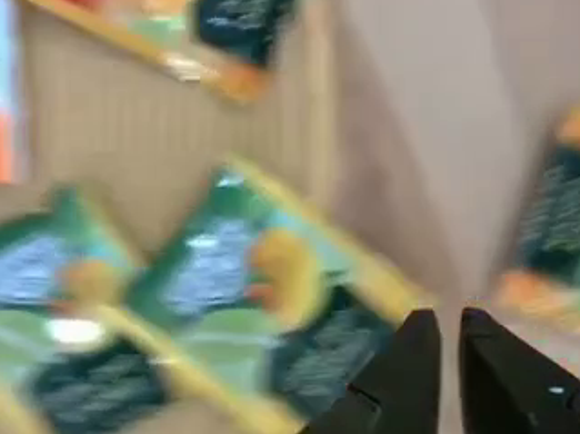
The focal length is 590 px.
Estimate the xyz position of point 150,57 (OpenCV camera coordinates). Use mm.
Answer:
(-41, -48, 191)

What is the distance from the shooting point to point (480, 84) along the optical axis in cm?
17.9

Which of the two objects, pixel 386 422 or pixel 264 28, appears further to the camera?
pixel 264 28

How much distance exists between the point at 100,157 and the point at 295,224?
63 mm

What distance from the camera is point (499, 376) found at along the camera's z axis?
7.4cm

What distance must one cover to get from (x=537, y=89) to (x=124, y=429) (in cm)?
16.8

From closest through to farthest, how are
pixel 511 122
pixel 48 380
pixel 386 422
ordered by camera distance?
pixel 386 422 → pixel 511 122 → pixel 48 380

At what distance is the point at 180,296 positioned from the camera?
0.192 meters

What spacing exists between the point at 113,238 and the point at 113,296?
0.018 m

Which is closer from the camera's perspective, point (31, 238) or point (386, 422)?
point (386, 422)

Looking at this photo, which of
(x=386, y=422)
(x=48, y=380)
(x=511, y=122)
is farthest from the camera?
(x=48, y=380)

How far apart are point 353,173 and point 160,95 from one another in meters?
0.064

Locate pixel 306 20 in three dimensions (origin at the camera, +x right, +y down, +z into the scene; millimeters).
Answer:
(6, -60, 187)

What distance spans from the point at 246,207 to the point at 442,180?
0.062 metres

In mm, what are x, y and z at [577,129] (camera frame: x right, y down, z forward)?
(89, -28, 173)

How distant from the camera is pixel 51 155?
7.84 inches

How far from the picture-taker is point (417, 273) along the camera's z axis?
0.601 ft

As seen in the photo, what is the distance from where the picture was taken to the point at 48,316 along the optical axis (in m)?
0.197

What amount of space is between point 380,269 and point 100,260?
3.38 inches

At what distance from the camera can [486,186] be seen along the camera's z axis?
17.9 cm

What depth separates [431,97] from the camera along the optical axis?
182 mm

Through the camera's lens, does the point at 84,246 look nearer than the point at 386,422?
No

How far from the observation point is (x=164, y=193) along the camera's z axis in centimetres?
19.4
